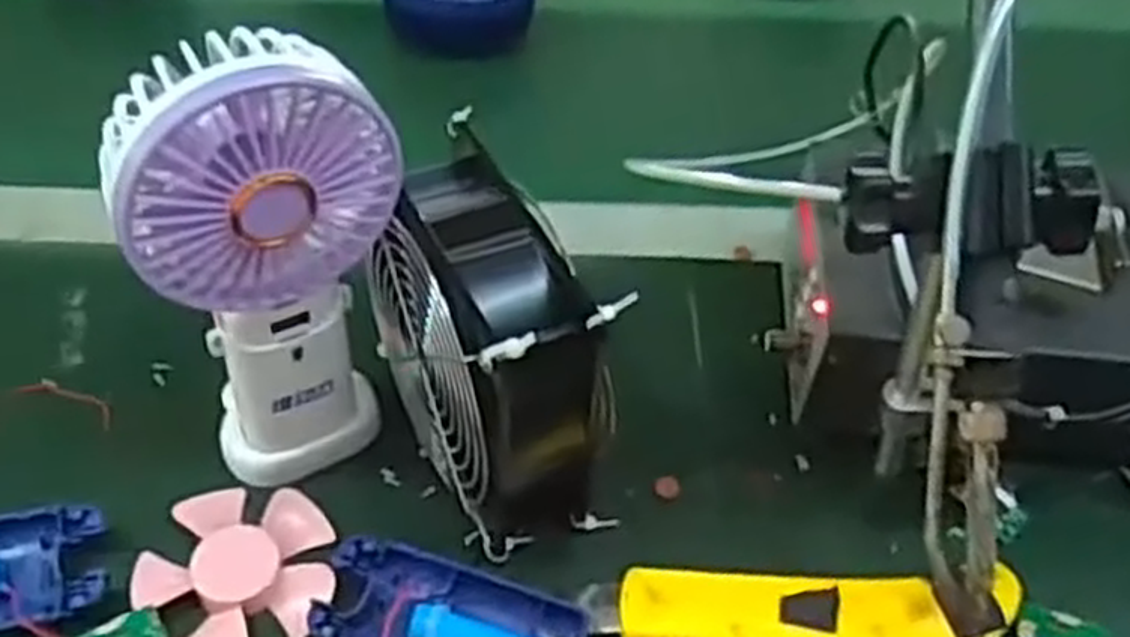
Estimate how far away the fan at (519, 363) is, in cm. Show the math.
Edges: (445, 125), (615, 527)
Actual size ≈ 16.4 cm
Size in pixels = √((615 − 445)² + (527 − 125)²) = 436 px
Focal length ≈ 1140 px
Distance = focal length × actual size ÷ size in pixels = 1140 × 16.4 ÷ 436 = 42.9 cm
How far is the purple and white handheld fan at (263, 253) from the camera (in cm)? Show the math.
Edges: (258, 28), (255, 487)
Actual size ≈ 16.1 cm
Size in pixels = √((258 − 255)² + (487 − 28)²) = 459 px
Distance = focal length × actual size ÷ size in pixels = 1140 × 16.1 ÷ 459 = 40.0 cm
